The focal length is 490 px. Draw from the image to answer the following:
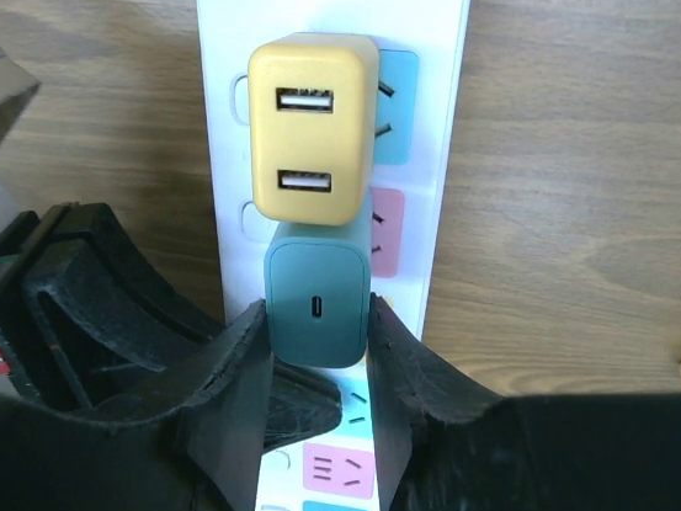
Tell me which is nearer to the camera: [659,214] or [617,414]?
[617,414]

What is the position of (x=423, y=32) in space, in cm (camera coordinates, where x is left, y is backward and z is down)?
(-2.2, -12.6, -5.8)

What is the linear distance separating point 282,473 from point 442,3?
20.9 cm

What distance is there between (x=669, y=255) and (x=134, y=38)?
0.220 meters

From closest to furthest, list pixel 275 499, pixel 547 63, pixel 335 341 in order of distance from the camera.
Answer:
pixel 335 341 → pixel 547 63 → pixel 275 499

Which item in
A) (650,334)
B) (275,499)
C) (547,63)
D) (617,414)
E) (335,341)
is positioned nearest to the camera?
(617,414)

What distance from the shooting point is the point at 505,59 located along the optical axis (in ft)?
0.538

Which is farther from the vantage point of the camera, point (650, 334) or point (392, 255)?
point (650, 334)

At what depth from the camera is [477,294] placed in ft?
0.686

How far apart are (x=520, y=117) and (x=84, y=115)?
0.558 feet

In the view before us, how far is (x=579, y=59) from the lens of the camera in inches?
6.33

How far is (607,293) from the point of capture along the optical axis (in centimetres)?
20.0

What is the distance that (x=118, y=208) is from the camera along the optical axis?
214 millimetres

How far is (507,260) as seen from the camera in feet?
0.654

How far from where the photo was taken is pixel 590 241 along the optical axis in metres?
0.191

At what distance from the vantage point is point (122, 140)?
0.651ft

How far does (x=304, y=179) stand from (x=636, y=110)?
0.423 ft

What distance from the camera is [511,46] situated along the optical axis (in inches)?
6.37

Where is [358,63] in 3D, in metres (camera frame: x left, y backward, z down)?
(-0.004, -0.093, -0.037)

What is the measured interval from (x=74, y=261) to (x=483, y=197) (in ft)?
0.468

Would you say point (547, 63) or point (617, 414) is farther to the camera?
point (547, 63)

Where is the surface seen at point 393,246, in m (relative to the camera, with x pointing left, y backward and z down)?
(-0.017, -0.162, -0.003)

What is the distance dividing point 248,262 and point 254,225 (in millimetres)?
16
